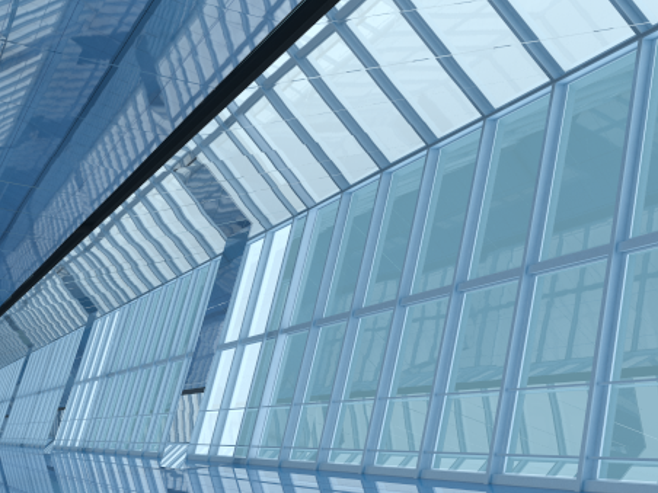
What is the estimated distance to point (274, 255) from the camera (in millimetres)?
24478

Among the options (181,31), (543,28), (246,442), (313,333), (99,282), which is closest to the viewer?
(181,31)

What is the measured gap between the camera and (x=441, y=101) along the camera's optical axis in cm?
1423

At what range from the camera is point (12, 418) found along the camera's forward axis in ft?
196

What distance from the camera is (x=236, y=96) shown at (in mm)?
11054

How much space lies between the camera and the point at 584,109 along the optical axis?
41.9 metres

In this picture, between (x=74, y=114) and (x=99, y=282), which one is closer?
(x=74, y=114)

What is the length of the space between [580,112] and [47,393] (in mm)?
28075

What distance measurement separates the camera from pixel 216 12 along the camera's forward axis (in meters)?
8.81

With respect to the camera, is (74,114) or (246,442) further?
(246,442)

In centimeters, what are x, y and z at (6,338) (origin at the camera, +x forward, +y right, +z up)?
(4640, -1118, -292)

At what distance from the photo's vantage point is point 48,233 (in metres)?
19.4

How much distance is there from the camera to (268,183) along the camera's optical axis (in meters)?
18.4

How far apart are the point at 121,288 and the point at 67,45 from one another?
24.7 m

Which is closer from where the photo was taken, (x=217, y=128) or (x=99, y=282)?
(x=217, y=128)

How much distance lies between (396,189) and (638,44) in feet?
89.1

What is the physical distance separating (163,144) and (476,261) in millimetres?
24930

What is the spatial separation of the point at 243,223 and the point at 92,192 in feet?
26.3

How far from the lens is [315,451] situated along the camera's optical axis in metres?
37.1

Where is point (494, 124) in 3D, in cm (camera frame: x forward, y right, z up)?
(1676, 224, 164)

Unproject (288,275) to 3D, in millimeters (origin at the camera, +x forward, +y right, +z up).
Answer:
(42753, -1290, -846)

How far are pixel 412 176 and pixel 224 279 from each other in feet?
52.3

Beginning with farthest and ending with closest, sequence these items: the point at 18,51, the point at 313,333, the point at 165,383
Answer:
the point at 165,383 > the point at 313,333 > the point at 18,51
